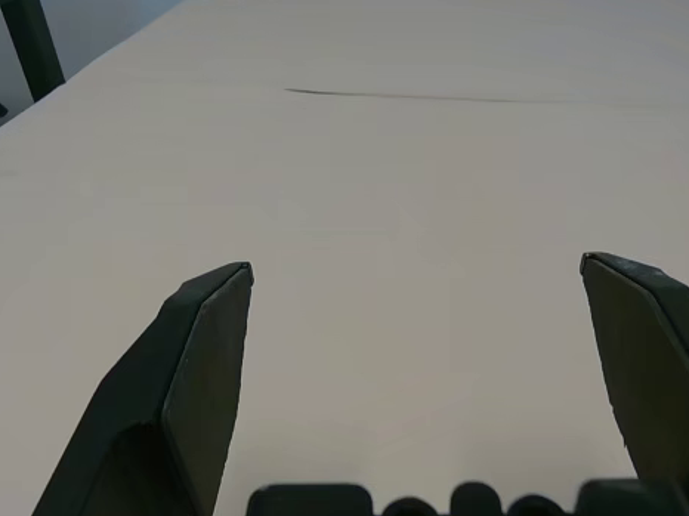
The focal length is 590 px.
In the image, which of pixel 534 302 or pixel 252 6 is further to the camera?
pixel 252 6

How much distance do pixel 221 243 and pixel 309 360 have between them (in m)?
0.093

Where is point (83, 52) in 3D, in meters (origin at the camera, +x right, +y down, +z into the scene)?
(-0.647, -0.511, 1.486)

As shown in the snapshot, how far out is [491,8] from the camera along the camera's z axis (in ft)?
2.183

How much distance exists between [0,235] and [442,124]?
273 mm

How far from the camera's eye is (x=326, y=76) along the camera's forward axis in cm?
48.9

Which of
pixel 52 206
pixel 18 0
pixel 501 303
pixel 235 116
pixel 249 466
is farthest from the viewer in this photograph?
pixel 18 0

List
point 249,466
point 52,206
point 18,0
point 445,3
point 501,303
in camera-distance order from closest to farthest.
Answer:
1. point 249,466
2. point 501,303
3. point 52,206
4. point 445,3
5. point 18,0

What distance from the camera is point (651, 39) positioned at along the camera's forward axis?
1.830 feet

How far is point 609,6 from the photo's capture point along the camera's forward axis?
668 millimetres

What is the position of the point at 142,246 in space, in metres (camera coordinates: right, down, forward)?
(-0.097, -0.006, 0.289)

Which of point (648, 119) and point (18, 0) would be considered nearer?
point (648, 119)

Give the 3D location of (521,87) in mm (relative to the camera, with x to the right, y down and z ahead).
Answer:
(141, -136, 460)

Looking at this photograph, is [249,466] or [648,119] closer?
[249,466]

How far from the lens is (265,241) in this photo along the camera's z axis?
0.956ft

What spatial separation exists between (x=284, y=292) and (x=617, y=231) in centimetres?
17.2

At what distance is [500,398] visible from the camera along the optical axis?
8.17 inches

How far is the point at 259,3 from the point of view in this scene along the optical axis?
2.306 ft

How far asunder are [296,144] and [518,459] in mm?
256

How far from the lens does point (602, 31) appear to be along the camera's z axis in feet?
1.918

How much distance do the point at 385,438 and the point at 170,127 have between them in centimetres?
29.2

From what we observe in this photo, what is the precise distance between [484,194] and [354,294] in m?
0.115

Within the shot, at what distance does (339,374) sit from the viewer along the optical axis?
219mm
